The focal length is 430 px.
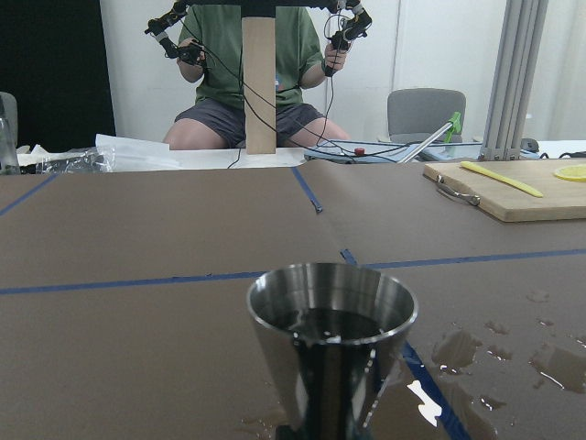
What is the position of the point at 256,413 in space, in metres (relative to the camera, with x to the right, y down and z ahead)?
(-0.021, 0.107, 0.238)

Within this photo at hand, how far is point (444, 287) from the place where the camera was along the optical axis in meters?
0.369

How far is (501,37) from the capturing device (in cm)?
73.4

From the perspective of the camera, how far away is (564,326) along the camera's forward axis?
1.034ft

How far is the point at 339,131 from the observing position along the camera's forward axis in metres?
1.576

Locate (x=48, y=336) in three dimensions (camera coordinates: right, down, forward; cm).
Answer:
(-17.4, 8.2, 30.3)

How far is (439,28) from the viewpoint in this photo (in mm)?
2578

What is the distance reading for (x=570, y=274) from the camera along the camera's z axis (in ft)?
1.282

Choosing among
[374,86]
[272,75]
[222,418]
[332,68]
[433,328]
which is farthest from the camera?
[374,86]

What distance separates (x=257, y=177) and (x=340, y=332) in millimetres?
530

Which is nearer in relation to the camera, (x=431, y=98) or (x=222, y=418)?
(x=222, y=418)

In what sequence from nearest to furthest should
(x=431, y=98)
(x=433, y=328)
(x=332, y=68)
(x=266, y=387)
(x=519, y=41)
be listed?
(x=266, y=387) < (x=433, y=328) < (x=519, y=41) < (x=332, y=68) < (x=431, y=98)

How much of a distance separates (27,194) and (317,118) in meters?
1.153

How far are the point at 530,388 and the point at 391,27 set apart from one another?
103.54 inches

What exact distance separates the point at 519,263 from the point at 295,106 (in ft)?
4.440

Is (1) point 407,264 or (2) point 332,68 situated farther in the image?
(2) point 332,68

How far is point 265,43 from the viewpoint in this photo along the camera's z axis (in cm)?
124.7

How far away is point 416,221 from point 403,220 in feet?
0.049

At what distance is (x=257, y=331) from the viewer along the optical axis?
0.167 meters

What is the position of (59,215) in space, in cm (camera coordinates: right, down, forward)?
(-29.2, -0.8, 53.1)

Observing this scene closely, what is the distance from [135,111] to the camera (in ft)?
7.920

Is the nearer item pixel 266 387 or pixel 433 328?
pixel 266 387

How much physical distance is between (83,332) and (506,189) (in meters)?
0.535
